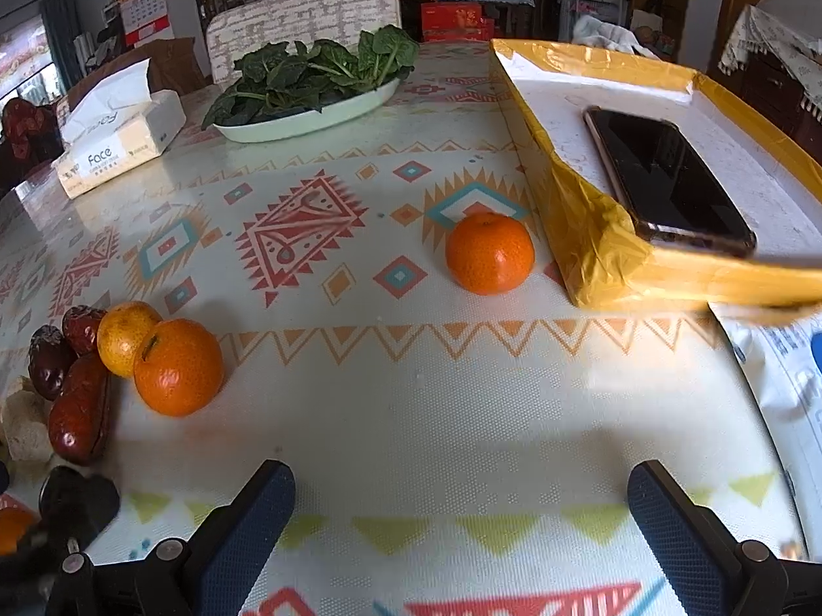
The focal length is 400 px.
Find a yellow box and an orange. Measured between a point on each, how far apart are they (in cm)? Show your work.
Yellow box: pixel (609, 270), depth ≈ 12.6 cm
Orange: pixel (490, 252), depth ≈ 13.9 cm
Offset across the image ≈ 4.0 cm
Depth offset = 13.9 − 12.6 = 1.3 cm
Total distance = √(offset across the image² + depth offset²) = √(4.0² + 1.3²) = 4.2 cm
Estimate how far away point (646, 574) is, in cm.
9.5
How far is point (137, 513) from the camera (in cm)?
10.2
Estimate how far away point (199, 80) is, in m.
0.584
